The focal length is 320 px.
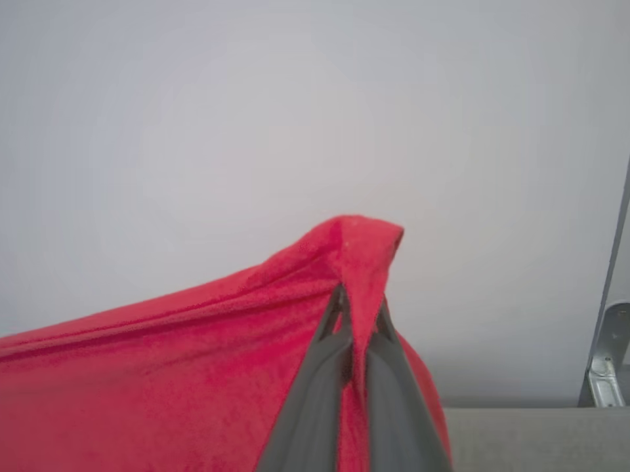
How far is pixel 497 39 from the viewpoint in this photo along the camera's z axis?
0.954 feet

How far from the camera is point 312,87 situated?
0.355m

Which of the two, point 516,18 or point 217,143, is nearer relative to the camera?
point 516,18

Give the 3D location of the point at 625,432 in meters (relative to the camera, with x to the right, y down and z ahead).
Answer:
(0.253, 0.162, 0.227)

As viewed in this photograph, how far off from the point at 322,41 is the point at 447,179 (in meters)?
0.197

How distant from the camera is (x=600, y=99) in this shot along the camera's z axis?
280mm

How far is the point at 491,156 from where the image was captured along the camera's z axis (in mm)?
310

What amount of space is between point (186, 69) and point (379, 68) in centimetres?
22.0

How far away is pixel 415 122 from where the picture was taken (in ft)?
1.086

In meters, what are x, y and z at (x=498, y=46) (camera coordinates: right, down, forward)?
(0.179, -0.186, 0.292)

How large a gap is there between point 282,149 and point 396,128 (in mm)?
136

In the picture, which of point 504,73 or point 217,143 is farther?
point 217,143

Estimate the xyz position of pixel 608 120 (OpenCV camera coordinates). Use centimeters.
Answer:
(29.6, -11.7, 28.7)

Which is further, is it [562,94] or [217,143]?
[217,143]

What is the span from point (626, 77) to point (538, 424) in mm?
342

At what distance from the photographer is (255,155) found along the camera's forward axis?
0.402 m

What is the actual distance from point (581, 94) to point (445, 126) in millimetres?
130

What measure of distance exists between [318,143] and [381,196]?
0.095 meters

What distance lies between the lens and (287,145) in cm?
38.6

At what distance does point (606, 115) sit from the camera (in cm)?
28.5

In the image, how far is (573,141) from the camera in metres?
0.288
